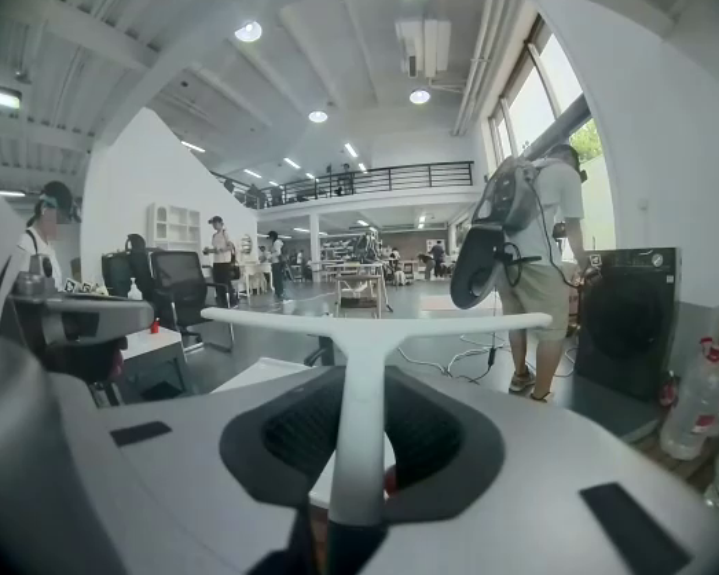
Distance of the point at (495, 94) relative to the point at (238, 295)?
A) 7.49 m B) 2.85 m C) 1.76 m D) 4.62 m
A)
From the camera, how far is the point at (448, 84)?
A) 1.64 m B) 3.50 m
B)
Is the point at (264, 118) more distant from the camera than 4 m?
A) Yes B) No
A)
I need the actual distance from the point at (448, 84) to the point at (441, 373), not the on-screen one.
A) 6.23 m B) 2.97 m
A)
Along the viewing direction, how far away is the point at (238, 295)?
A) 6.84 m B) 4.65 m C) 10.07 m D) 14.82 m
B)
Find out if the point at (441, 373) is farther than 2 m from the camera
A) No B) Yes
A)
